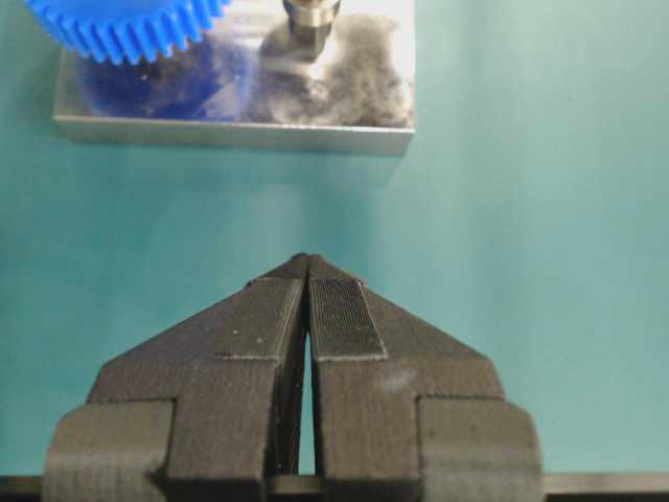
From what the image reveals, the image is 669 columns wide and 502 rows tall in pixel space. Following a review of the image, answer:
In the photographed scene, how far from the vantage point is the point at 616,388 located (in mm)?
244

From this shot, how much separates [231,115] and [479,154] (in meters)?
0.099

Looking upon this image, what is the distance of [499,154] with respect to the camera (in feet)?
0.877

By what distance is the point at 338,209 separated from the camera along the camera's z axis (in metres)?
0.259

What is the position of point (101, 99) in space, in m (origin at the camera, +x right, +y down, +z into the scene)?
(-0.082, -0.055, 0.248)

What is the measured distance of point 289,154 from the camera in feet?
0.868

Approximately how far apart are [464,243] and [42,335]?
0.162 meters

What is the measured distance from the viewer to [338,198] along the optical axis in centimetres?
26.0

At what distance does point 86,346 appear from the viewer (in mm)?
242

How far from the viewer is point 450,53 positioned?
0.279 m

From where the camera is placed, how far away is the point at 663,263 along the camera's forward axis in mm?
257

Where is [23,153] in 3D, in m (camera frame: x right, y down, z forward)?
(-0.118, -0.037, 0.262)

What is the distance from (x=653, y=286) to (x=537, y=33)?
4.54 inches

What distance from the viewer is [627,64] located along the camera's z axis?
0.281m

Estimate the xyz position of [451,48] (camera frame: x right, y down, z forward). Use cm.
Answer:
(5.4, -8.3, 27.9)

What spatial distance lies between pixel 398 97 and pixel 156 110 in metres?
0.091

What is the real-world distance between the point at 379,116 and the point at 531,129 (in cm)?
6.7

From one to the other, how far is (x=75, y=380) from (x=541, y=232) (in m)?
0.184
